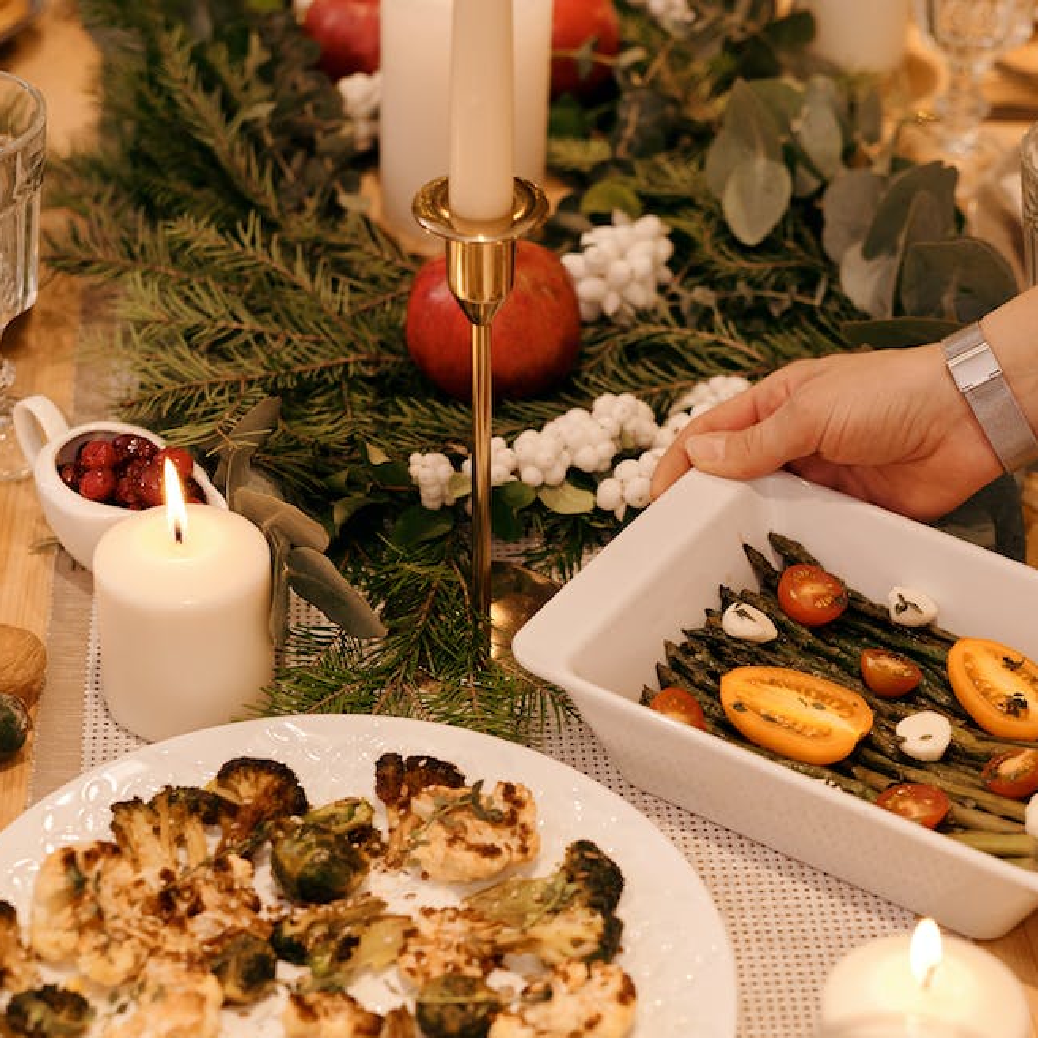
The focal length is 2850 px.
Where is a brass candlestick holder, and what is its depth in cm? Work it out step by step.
Position in the image: (480, 309)
Edges: (443, 179), (503, 655)
Apparent span = √((503 − 443)² + (655 − 179)²) = 480 px
Actual span ≈ 18.8 cm
Depth = focal length × actual span ÷ apparent span = 2850 × 18.8 ÷ 480 = 111.6 cm
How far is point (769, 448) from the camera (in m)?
1.24
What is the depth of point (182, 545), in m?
1.16
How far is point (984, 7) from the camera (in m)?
1.56
